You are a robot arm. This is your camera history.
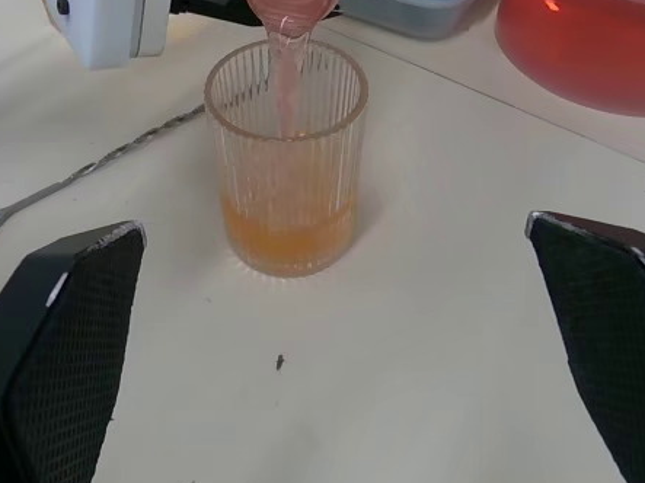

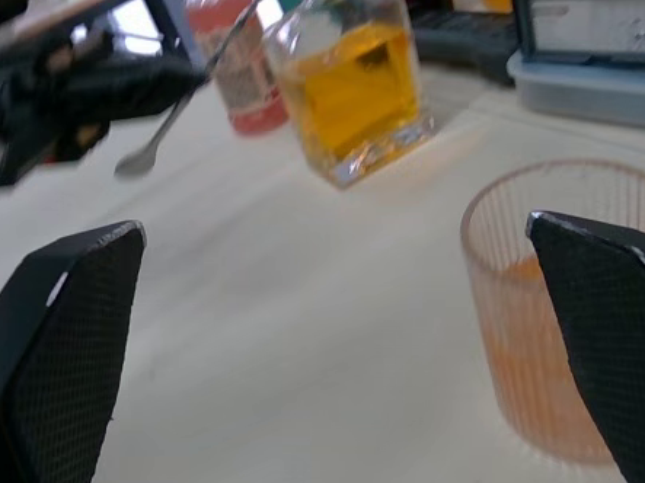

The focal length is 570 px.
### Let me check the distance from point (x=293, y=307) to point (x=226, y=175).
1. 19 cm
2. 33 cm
1. 19 cm

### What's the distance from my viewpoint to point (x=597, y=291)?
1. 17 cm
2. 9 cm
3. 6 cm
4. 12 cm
2. 9 cm

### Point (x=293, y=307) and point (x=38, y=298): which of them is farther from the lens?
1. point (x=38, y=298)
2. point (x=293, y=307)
2. point (x=293, y=307)

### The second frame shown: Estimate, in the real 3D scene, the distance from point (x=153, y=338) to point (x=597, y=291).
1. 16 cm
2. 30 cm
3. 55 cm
2. 30 cm

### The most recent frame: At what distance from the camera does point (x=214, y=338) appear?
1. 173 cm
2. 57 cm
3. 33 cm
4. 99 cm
3. 33 cm

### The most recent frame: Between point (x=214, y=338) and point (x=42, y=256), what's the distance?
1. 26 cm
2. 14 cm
1. 26 cm

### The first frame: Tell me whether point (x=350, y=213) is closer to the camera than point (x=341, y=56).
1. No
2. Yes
1. No

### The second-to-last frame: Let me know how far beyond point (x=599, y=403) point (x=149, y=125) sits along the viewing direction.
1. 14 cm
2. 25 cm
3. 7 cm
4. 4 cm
2. 25 cm

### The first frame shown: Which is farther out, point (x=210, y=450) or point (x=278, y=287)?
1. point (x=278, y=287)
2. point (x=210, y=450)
1. point (x=278, y=287)

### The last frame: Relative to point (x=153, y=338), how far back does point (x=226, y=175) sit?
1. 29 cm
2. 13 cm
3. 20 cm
2. 13 cm

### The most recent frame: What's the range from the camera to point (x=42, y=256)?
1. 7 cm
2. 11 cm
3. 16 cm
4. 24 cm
1. 7 cm

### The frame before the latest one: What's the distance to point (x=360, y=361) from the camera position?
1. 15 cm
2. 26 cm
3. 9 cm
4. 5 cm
2. 26 cm

